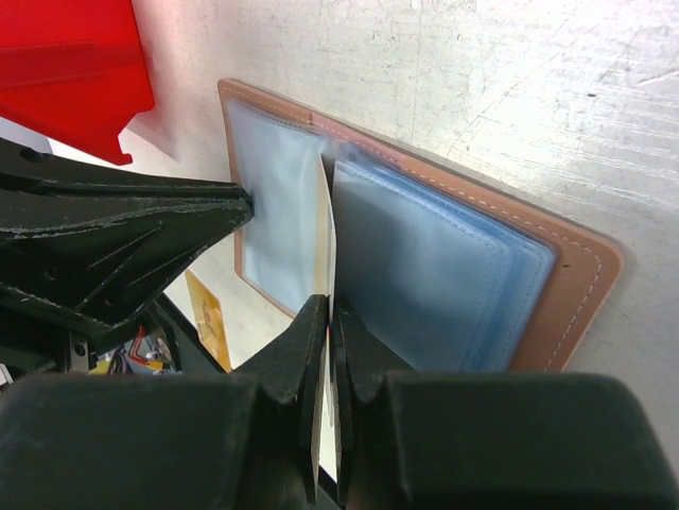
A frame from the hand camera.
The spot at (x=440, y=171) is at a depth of 112 mm.
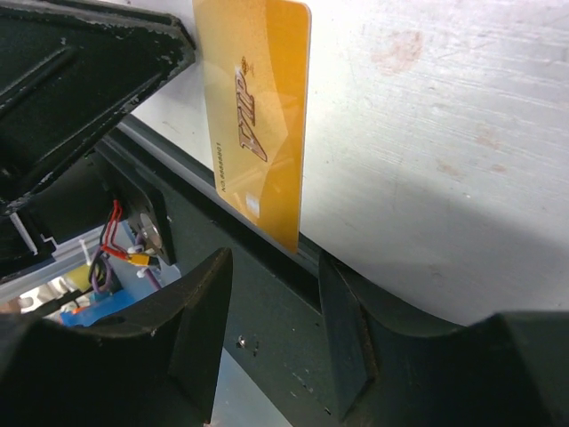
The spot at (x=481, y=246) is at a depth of 76 mm.
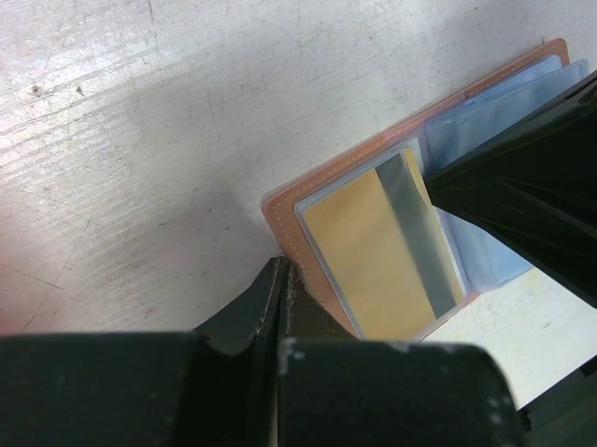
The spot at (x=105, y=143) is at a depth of 118 mm.
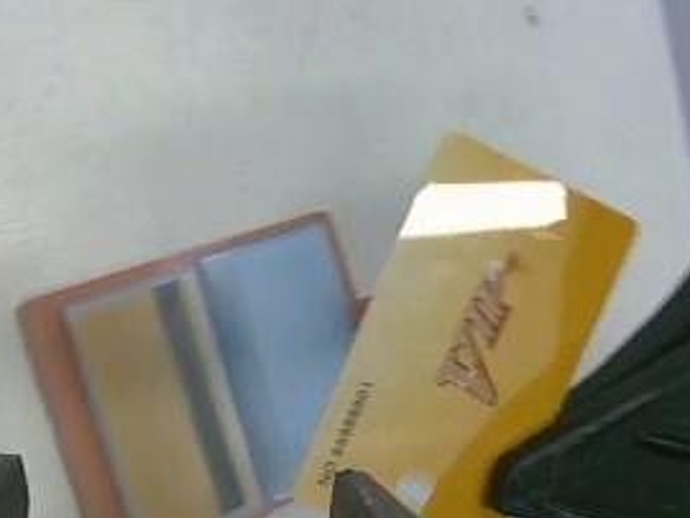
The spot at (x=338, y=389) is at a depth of 212 mm.
